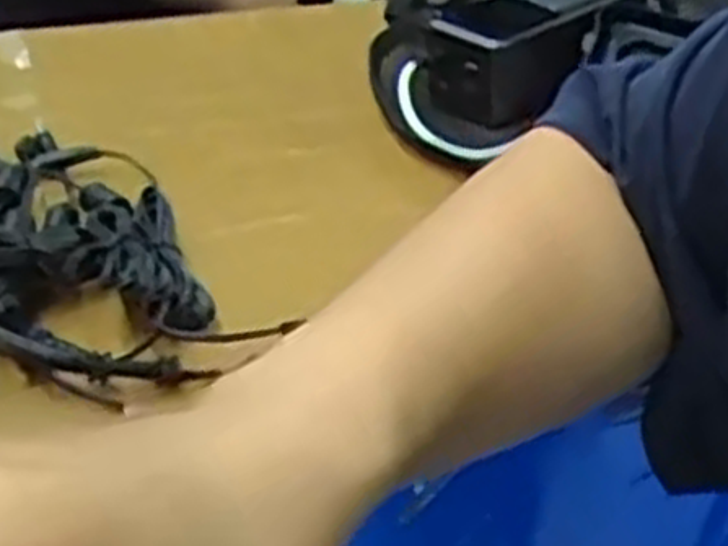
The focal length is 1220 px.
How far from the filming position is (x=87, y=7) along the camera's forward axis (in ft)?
3.151

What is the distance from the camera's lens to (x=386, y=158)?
0.614m

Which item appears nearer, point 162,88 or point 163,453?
point 163,453

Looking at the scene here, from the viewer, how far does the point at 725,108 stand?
34.1cm

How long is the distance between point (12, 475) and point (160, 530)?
28 mm

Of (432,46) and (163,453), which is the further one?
(432,46)

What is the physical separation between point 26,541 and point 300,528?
0.061 metres

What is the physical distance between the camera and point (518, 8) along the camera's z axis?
650 mm

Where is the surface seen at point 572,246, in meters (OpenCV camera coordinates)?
(0.065, -0.008, 0.378)

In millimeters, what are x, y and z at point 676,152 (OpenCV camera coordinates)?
(95, -37, 364)

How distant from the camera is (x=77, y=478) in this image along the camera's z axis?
0.229 meters

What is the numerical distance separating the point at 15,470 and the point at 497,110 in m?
0.442

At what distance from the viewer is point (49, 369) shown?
0.432 metres

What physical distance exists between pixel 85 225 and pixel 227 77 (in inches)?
7.56

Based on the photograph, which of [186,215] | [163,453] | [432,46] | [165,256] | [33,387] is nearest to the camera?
[163,453]

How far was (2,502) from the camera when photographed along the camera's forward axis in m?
0.218

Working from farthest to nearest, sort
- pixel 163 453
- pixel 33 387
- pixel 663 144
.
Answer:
pixel 33 387
pixel 663 144
pixel 163 453

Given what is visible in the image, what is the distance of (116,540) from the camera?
223mm

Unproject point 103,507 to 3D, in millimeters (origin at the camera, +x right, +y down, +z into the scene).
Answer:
(-47, 42, 225)

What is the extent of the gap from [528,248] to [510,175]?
0.037 metres

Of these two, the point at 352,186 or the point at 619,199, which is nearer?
the point at 619,199

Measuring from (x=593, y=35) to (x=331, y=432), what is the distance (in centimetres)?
42.3

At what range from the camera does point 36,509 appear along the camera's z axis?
0.218 m
